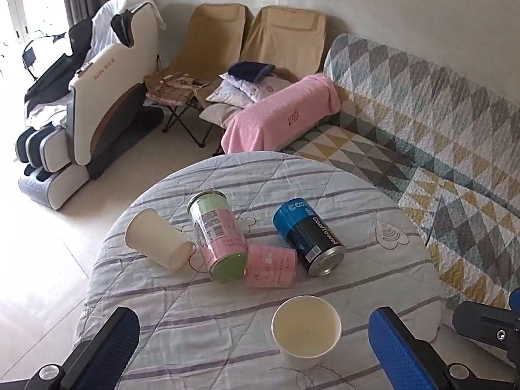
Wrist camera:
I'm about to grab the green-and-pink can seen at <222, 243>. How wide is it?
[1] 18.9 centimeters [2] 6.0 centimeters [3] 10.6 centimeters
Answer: [2] 6.0 centimeters
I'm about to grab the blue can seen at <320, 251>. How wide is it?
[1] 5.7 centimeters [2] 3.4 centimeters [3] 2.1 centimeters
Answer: [1] 5.7 centimeters
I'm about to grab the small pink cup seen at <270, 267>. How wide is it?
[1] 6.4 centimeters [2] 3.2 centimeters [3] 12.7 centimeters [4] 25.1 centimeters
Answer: [1] 6.4 centimeters
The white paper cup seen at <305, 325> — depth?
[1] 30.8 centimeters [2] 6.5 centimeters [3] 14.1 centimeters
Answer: [1] 30.8 centimeters
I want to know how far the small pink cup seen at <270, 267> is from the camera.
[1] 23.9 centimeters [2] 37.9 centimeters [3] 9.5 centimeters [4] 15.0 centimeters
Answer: [2] 37.9 centimeters
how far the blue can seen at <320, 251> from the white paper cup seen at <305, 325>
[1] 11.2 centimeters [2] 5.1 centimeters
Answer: [1] 11.2 centimeters
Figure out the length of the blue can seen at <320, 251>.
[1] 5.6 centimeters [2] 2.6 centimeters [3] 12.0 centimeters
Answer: [3] 12.0 centimeters
